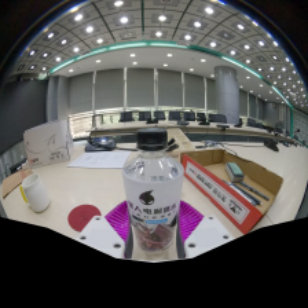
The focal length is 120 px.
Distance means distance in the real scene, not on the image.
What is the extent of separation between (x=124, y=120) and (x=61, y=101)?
114.58 inches

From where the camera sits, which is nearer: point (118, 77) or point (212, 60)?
point (212, 60)

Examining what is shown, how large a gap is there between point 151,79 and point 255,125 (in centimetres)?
459.0

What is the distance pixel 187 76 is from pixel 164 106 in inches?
81.52

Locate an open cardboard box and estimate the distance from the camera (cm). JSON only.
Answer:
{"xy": [231, 176], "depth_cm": 33.4}

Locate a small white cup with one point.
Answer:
[36,195]

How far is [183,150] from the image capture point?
1.575ft

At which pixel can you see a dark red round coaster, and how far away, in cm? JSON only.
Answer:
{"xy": [84, 216], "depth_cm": 20.9}

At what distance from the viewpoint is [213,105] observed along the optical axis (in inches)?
222.83

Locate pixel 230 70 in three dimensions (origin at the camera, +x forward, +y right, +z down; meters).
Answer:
(2.958, 2.857, -3.120)

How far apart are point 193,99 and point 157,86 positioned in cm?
191.0

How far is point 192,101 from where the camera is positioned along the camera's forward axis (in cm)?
536.1

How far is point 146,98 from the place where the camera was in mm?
4868

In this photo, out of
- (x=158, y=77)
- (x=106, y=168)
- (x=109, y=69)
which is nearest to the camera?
(x=106, y=168)

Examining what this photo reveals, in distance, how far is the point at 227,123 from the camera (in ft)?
12.21

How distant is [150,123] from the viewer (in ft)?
6.51

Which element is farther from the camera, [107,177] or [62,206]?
[107,177]

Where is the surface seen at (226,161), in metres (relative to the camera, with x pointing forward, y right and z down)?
(0.452, 0.308, 0.035)

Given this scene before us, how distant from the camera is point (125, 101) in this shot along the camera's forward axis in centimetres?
468.2

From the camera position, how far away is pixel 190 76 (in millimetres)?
4893

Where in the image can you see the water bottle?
(153, 193)
